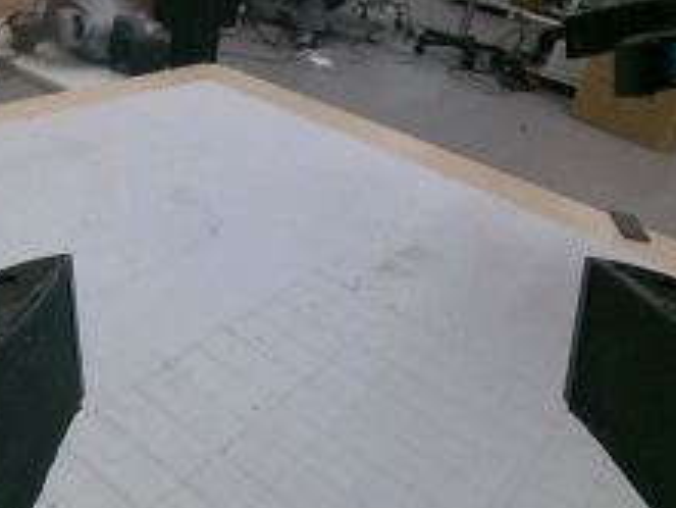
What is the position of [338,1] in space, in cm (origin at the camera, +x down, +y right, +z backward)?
(-145.1, -0.9, -385.8)

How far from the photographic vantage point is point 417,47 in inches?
141.86

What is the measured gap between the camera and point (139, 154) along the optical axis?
45.4cm

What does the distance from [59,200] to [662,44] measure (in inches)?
12.45

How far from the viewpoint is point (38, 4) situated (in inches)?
97.97

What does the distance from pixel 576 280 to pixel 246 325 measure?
0.721 ft

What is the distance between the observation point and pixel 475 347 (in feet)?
1.13

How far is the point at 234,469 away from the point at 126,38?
7.914 feet

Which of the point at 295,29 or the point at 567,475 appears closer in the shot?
the point at 567,475

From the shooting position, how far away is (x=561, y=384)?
33.2 cm

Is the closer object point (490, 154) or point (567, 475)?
point (567, 475)

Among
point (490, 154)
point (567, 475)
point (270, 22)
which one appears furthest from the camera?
point (270, 22)

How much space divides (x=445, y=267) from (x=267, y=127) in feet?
0.71

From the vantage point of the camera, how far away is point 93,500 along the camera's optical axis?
21.8 centimetres

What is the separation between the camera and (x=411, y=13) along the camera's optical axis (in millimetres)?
4073

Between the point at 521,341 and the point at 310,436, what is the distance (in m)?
0.14

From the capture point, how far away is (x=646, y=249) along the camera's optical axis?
0.52 meters

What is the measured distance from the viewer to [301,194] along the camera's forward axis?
451mm

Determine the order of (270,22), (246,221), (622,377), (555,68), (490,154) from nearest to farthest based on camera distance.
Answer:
(622,377) < (246,221) < (490,154) < (555,68) < (270,22)

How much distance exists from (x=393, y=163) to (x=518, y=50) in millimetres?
3298

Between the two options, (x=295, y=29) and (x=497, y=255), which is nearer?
(x=497, y=255)

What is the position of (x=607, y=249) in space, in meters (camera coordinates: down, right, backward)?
(-0.003, 0.181, -0.476)

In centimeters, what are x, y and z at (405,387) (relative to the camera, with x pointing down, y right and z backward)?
(6.0, 3.0, -30.5)
